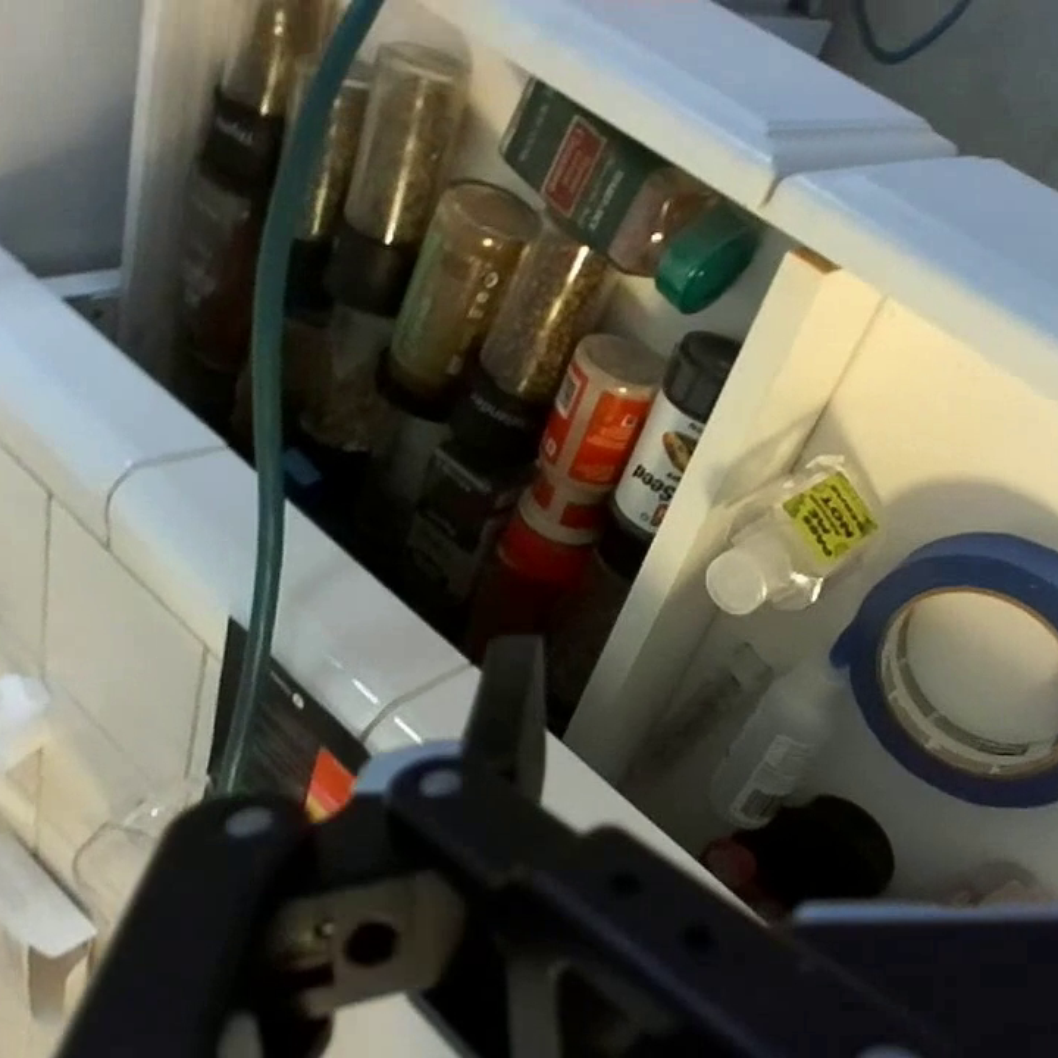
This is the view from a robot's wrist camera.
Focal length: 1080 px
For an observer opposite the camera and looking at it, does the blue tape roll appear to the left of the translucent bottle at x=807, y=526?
yes
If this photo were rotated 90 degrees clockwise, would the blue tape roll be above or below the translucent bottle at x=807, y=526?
below
